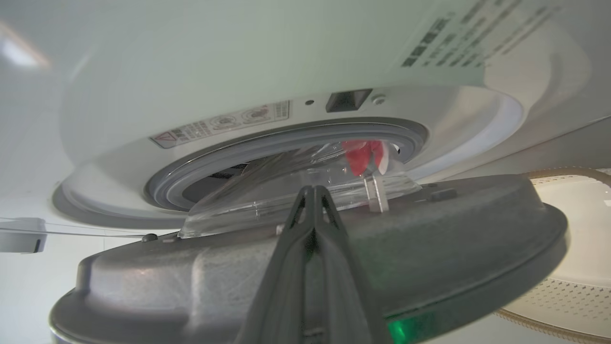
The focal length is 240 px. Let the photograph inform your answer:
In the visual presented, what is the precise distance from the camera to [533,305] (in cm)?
38.0

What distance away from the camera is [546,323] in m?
0.360
